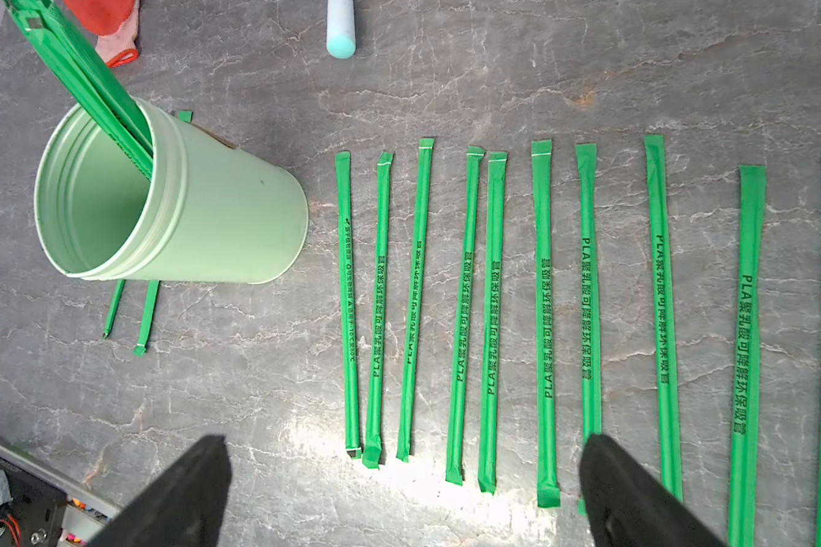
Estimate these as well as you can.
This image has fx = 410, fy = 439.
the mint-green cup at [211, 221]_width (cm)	10
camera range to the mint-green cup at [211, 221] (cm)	28
